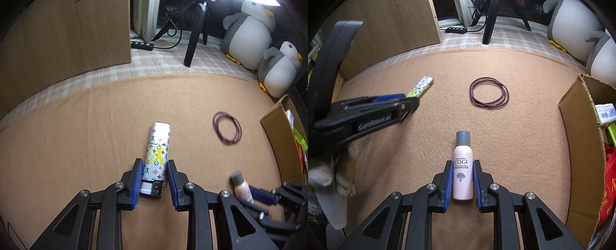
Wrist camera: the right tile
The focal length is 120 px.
the depth at the surface at (469,204)?
11.4 centimeters
the depth at the grey cap located at (463,138)?
12.1 centimeters
the depth at the surface at (496,50)?
18.4 centimeters
